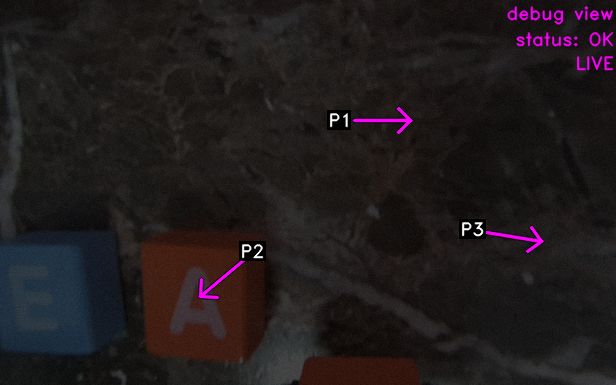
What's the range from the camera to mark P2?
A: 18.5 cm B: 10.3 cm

B

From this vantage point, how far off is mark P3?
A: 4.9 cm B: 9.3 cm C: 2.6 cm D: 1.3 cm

B

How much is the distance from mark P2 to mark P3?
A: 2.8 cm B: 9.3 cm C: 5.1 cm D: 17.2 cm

B

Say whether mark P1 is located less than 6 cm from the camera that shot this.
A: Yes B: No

B

